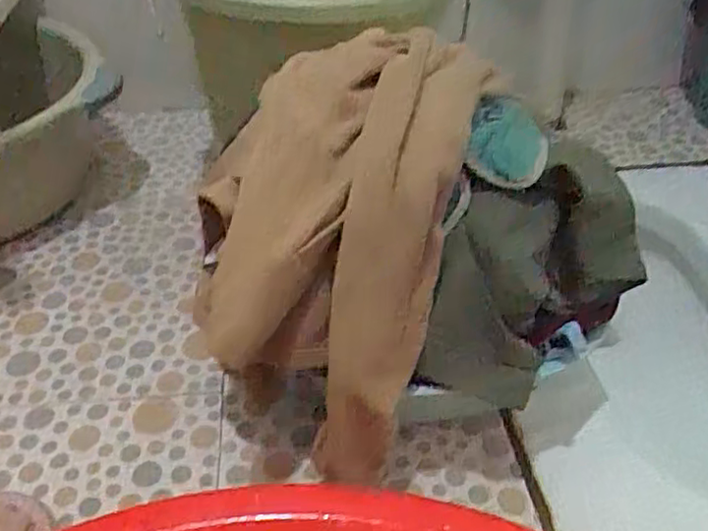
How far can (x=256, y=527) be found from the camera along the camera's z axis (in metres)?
0.34

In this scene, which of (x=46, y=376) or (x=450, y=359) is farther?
(x=46, y=376)

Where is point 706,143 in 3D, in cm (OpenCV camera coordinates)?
(50.0, -17.4, 94.6)

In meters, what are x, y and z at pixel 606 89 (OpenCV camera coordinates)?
(0.386, -0.269, 1.022)

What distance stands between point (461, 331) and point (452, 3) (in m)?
0.39

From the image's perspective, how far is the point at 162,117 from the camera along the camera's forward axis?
977 mm

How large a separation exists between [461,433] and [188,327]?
28.9 centimetres

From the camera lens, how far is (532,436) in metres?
0.59

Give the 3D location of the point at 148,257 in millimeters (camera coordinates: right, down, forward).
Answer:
(-230, -9, 748)

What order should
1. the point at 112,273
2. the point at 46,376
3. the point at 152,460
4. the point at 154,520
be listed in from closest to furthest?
1. the point at 154,520
2. the point at 152,460
3. the point at 46,376
4. the point at 112,273

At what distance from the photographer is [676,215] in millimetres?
816

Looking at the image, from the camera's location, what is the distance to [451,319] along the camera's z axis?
48.7cm

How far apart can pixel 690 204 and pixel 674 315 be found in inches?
9.40

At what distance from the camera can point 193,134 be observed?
919mm

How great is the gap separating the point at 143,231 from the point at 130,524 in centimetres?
50.2

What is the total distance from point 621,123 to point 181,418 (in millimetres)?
768

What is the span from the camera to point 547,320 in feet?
1.64

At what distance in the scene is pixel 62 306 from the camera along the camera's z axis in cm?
70.1

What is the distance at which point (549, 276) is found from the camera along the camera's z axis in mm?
494

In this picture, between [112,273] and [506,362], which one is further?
[112,273]

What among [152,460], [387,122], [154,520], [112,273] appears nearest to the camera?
[154,520]

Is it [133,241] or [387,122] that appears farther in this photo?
[133,241]

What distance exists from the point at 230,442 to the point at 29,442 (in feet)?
0.58
